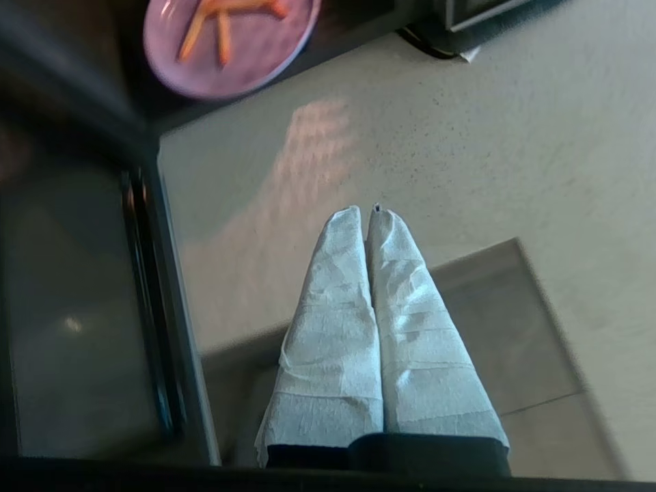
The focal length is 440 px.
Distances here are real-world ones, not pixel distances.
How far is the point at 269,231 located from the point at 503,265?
246 mm

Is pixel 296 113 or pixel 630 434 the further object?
pixel 296 113

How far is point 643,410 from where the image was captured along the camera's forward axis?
0.392 metres

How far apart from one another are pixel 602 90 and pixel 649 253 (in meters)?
0.165

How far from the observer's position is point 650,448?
38.6 cm

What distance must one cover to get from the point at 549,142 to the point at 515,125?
0.122ft

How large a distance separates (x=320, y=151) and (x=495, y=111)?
18.8 cm

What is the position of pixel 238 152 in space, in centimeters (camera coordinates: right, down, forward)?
(-10.6, -11.0, 51.6)

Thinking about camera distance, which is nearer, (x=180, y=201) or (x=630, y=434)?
(x=630, y=434)

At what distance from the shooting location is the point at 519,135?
44.9 centimetres

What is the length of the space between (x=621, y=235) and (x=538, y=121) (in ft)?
0.444

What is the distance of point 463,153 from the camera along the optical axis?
45.9 centimetres

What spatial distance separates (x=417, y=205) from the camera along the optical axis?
0.460 m

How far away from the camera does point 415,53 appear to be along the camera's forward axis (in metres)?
0.487

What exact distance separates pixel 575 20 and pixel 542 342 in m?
0.327

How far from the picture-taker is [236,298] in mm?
486

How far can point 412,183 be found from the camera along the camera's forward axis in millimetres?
465

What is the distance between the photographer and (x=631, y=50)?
0.435m

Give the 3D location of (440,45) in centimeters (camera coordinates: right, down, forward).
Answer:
(11.9, -21.3, 47.1)

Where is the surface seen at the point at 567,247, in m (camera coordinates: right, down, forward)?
(0.229, 0.001, 0.425)
